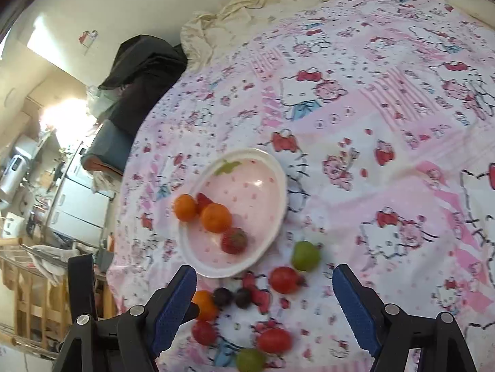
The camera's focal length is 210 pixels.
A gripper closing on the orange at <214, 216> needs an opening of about 46 millimetres.
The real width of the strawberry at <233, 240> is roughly 34 millimetres.
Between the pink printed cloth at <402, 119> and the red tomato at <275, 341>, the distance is 288 millimetres.
